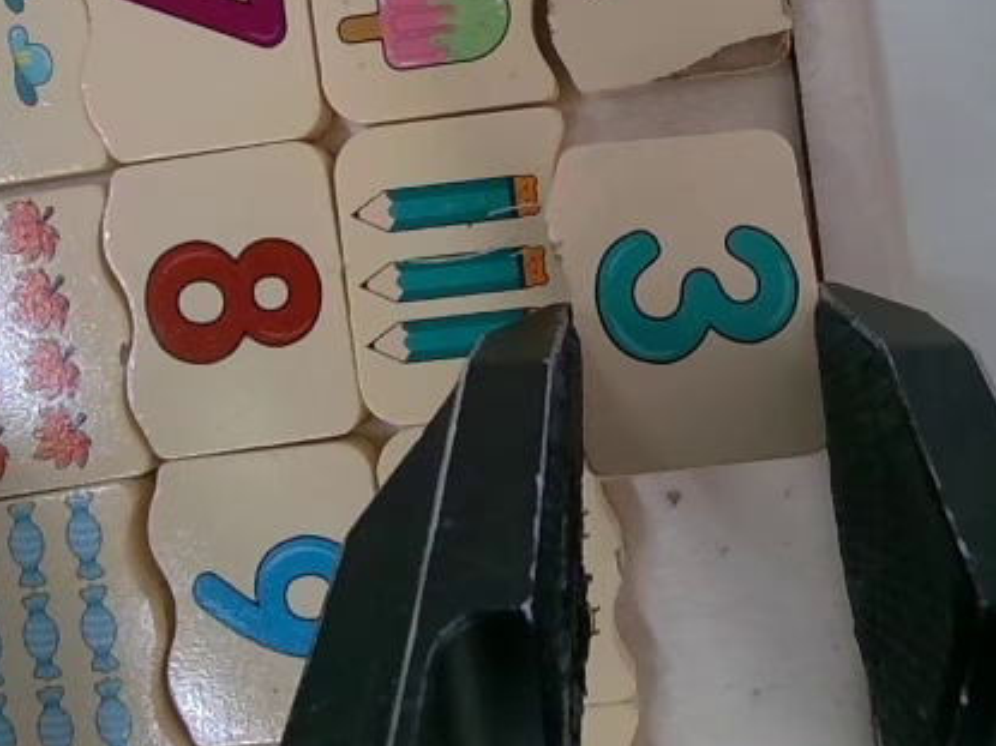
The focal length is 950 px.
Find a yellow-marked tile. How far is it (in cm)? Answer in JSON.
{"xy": [219, 238], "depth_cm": 11.2}
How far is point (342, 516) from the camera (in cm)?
11.2
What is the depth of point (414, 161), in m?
0.111
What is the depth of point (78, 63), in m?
0.112
